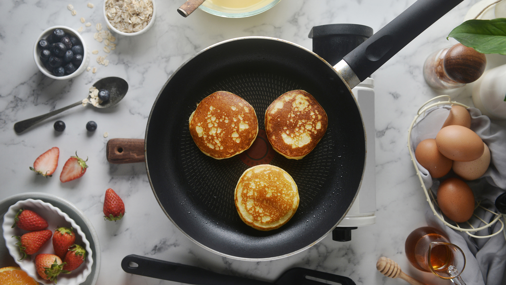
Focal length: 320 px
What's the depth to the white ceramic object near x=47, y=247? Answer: The camera sees the white ceramic object near x=47, y=247 at a depth of 40.7 cm.
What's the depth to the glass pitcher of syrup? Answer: The camera sees the glass pitcher of syrup at a depth of 39.2 cm.
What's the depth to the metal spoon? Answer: The camera sees the metal spoon at a depth of 42.0 cm.
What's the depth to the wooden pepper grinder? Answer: The camera sees the wooden pepper grinder at a depth of 37.7 cm.
